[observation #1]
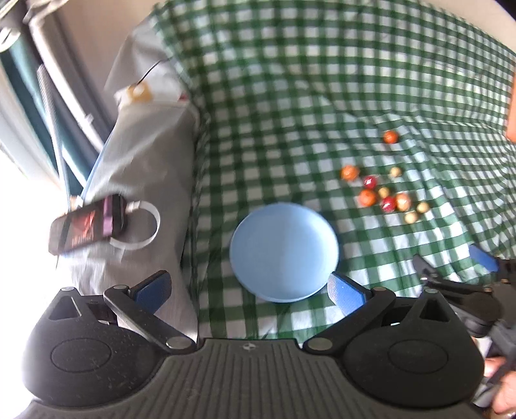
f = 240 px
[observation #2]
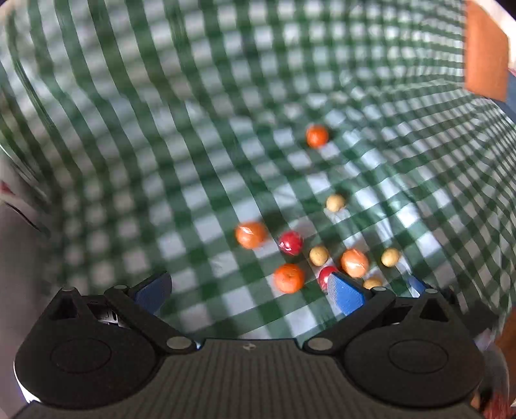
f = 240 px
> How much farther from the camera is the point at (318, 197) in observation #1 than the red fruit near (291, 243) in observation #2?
21.6 cm
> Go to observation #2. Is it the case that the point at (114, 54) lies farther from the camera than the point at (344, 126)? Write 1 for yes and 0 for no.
0
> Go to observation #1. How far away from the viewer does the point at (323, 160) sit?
56.4 cm
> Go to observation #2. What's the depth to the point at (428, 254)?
28.5 cm
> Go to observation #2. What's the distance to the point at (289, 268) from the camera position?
27.7 cm
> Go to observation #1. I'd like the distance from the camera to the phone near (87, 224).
30.6 cm
